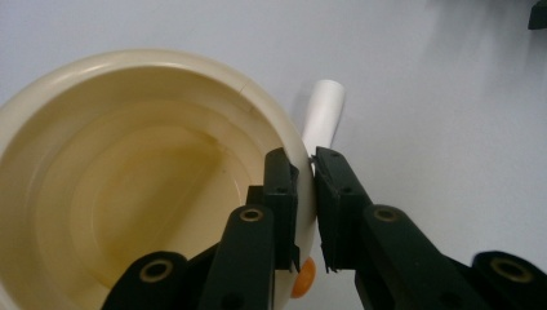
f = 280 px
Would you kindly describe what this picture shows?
A black gripper is at the rim of a round cream bowl on a pale surface, with a white rod-like object and a bit of something orange partly hidden beside it.
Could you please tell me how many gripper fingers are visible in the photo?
There are two gripper fingers visible.
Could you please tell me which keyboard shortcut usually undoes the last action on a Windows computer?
Ctrl+Z.
Judging from the image, how far is the spot at (146,85) from the cream bowl located at (118,187) in centimeters? Just the number.
6.4
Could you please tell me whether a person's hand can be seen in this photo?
No, none is visible.
